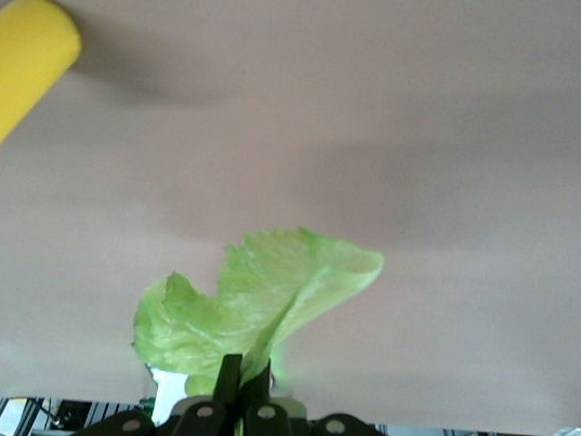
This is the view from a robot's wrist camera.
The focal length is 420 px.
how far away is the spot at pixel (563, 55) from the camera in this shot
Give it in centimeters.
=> 27.7
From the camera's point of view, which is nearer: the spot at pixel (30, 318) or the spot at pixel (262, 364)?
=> spot at pixel (262, 364)
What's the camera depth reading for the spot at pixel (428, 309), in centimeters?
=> 49.4
